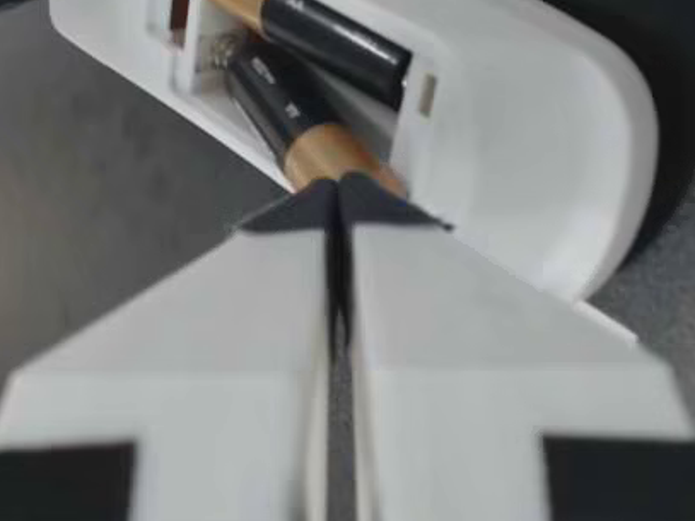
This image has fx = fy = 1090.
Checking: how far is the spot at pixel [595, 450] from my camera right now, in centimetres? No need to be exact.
Approximately 6 centimetres
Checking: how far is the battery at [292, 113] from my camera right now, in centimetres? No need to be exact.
Approximately 18 centimetres
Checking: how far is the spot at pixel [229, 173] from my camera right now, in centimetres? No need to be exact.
Approximately 24 centimetres
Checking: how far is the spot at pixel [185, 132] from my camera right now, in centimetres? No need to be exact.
Approximately 25 centimetres
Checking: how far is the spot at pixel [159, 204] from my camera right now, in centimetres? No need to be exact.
Approximately 27 centimetres
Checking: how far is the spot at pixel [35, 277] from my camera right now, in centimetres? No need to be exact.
Approximately 32 centimetres
